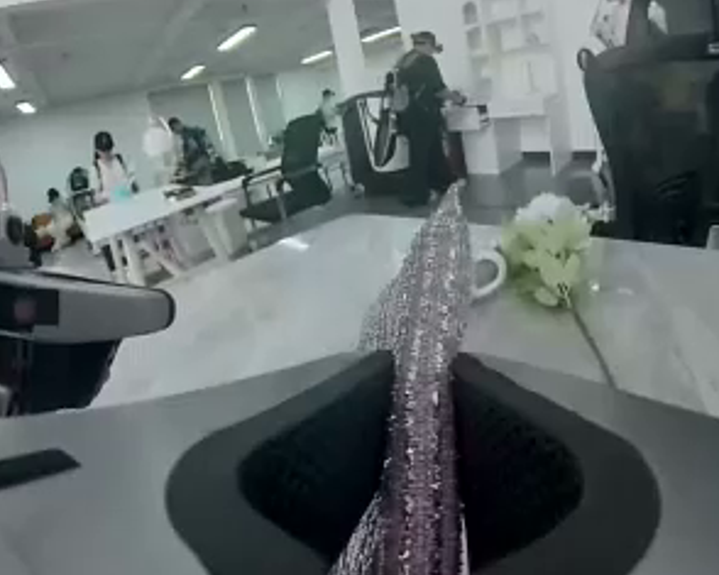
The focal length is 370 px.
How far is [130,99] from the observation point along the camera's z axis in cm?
423.6

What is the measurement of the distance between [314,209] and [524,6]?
9.256 ft

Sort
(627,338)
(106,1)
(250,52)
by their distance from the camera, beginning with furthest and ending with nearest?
(250,52)
(106,1)
(627,338)

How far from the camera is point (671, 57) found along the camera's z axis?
0.411m

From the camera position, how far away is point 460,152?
3693 millimetres

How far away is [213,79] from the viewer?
14.615 feet

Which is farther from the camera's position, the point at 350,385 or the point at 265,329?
the point at 265,329

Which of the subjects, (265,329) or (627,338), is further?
(265,329)

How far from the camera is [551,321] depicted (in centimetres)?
39.4

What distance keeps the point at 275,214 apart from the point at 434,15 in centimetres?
295.1

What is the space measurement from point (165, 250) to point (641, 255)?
2759mm

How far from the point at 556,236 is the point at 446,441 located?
0.397 metres

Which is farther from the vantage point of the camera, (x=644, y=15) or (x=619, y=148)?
(x=619, y=148)

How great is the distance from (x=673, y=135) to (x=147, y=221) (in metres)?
1.738

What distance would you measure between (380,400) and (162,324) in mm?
167

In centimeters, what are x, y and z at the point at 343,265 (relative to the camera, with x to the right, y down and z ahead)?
(-2.9, -3.8, 67.8)

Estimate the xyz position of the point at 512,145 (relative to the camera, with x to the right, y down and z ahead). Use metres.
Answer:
(1.591, -1.432, 3.447)

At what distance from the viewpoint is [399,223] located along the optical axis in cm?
79.8

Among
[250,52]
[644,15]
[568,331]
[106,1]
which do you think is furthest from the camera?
[250,52]

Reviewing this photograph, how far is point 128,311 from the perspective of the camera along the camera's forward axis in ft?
0.678

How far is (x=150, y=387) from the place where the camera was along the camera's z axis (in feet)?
1.554

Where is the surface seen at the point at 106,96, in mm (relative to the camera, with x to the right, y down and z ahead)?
(-3560, -2311, 4228)

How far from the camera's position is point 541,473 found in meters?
0.071
